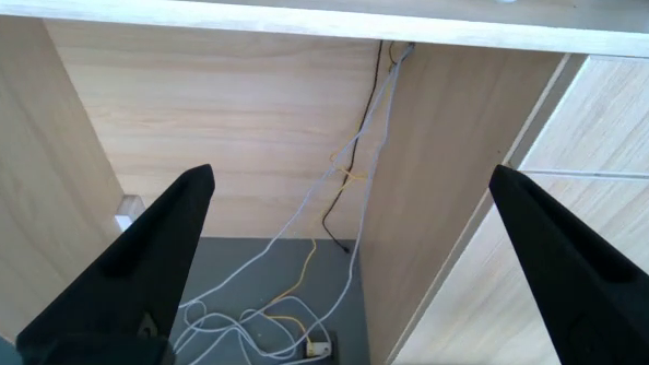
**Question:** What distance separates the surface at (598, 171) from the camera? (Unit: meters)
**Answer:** 0.377 m or so.

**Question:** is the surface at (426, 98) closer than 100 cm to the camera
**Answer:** Yes.

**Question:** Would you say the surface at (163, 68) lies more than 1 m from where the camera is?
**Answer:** No.

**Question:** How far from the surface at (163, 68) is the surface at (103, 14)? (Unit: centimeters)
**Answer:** They're about 61.4 cm apart.

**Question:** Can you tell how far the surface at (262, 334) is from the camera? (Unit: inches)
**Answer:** I'd estimate 41.3 in.

